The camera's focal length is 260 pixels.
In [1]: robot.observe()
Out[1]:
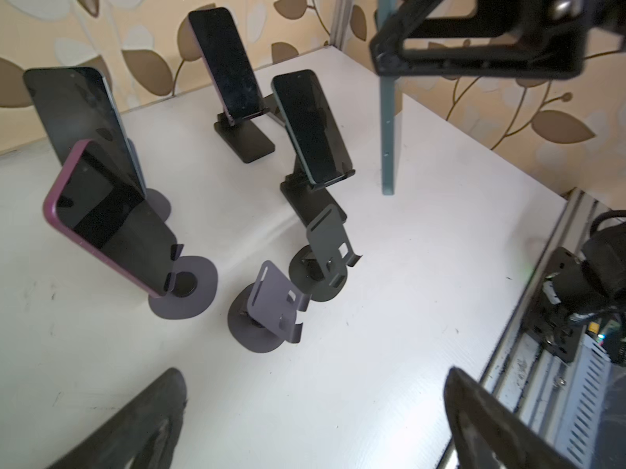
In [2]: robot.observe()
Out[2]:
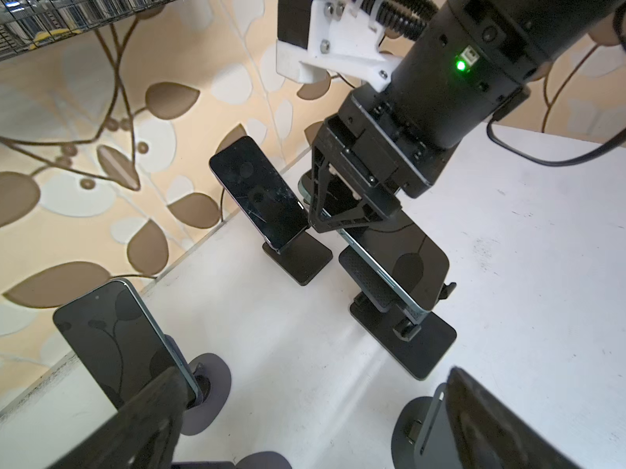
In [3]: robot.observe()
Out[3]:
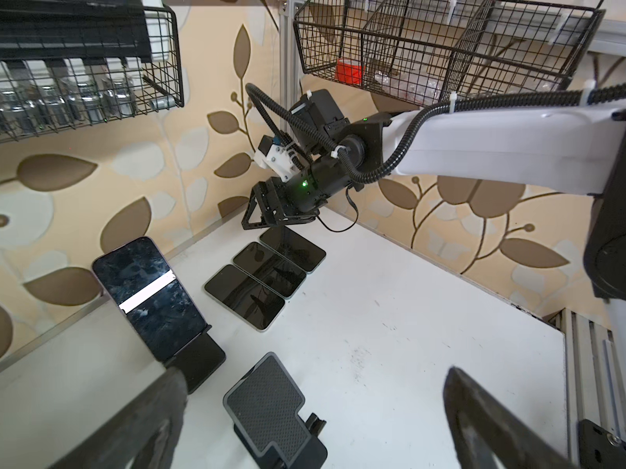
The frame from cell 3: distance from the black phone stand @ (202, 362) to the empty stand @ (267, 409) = 17.6 centimeters.
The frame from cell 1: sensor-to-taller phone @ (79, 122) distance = 29.4 centimeters.
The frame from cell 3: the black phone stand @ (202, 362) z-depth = 40.4 centimeters.
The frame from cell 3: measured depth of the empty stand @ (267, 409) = 27.6 centimeters.
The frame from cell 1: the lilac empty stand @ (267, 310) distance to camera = 27.2 centimeters.
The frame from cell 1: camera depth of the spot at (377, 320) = 35.9 centimeters.
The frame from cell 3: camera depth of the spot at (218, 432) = 35.1 centimeters.
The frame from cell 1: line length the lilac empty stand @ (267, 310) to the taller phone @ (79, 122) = 28.6 centimeters.
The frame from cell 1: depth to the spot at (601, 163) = 53.4 centimeters.
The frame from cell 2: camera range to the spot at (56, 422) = 36.4 centimeters.
